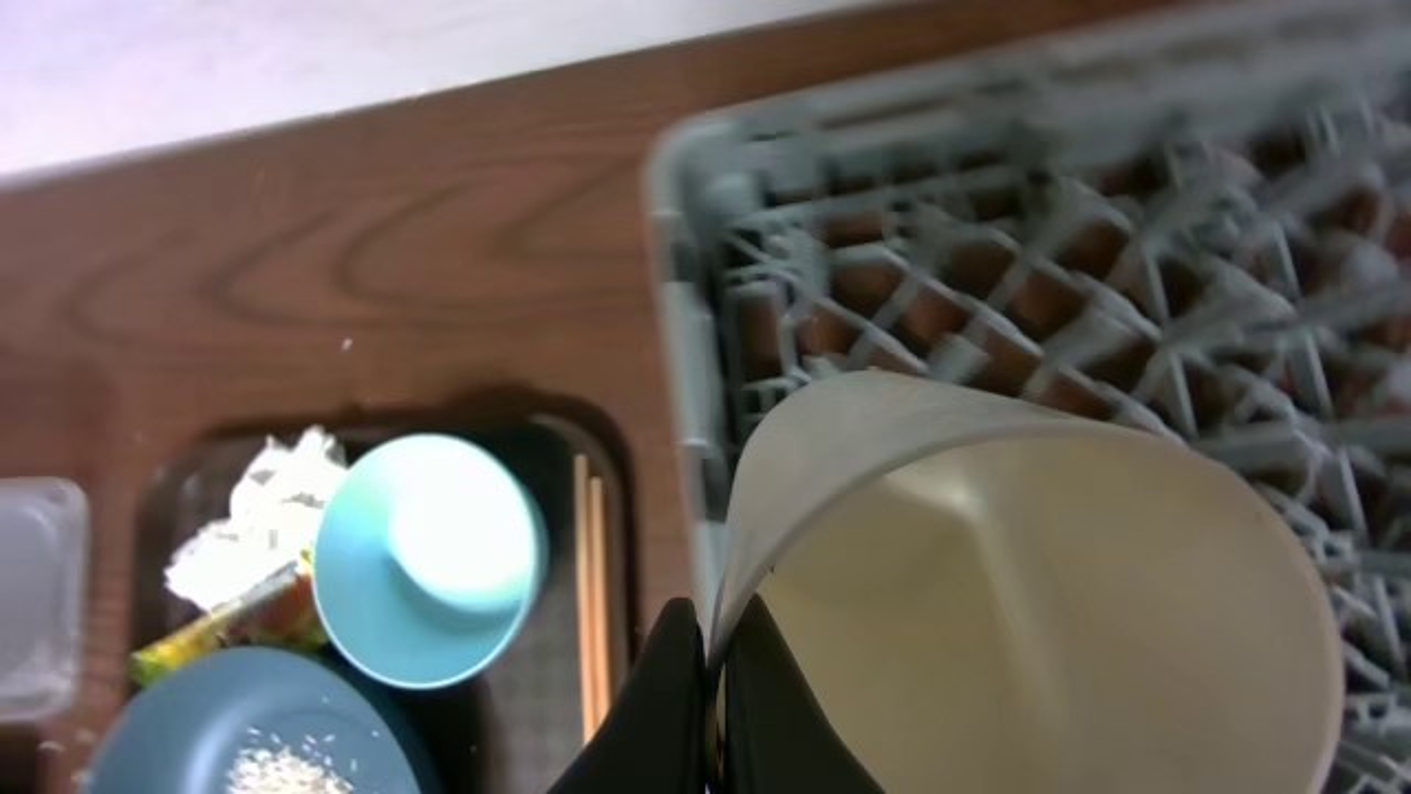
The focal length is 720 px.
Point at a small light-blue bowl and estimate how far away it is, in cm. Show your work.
Location: (433, 539)
Endpoints: (359, 666), (492, 459)
Apparent size = √((492 - 359)² + (666 - 459)²) = 246 px
True size ≈ 11.9 cm
Distance from the camera = focal length · true size / apparent size = 720 · 11.9 / 246 = 34.8 cm
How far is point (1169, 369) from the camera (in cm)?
32.6
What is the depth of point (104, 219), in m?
0.47
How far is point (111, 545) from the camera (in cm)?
43.7
